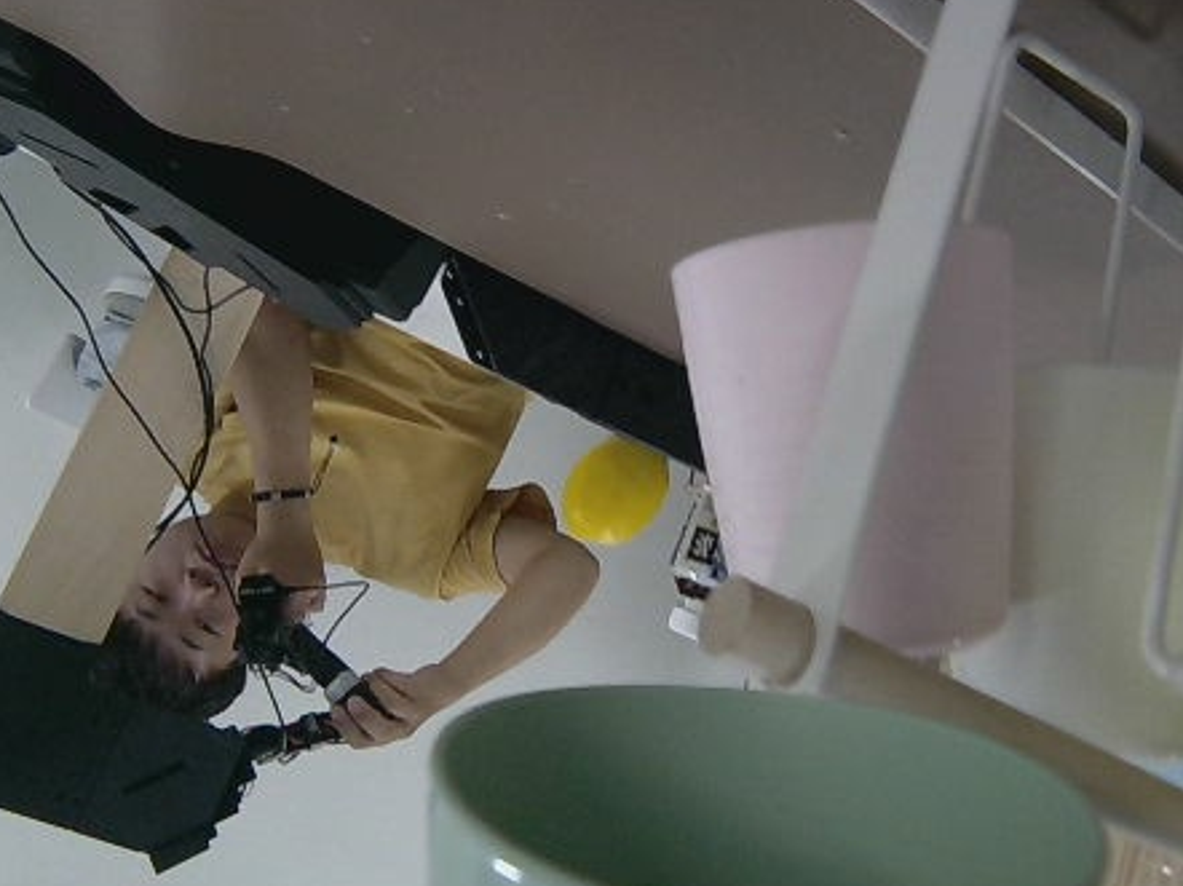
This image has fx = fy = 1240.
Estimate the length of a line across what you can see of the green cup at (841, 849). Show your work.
Real span ≈ 7.5 cm
Edges: (432, 849), (1104, 849)
Span in the image = 1104 - 432 = 672 px
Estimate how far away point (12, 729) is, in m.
1.074
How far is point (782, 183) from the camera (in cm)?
44.1
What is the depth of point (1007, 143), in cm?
36.3
